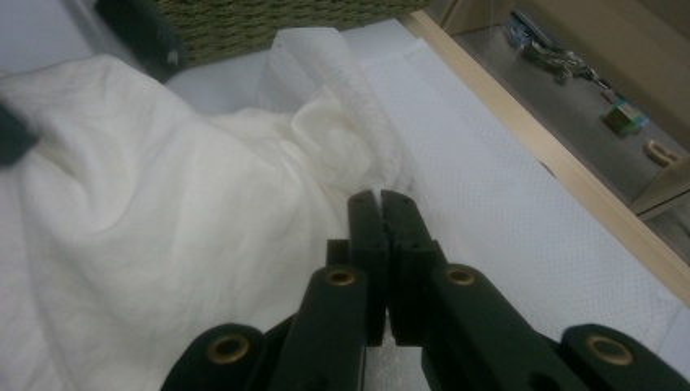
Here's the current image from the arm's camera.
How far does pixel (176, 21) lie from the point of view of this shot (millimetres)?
Roughly 269 millimetres.

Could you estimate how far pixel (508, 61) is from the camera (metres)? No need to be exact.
Roughly 1.81 metres.

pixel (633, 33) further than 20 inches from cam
Yes.

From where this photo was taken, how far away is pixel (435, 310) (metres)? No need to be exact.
Roughly 0.07 metres.

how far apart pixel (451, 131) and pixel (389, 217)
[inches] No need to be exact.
Roughly 12 inches.

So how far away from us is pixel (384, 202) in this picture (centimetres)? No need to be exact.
Roughly 11 centimetres.

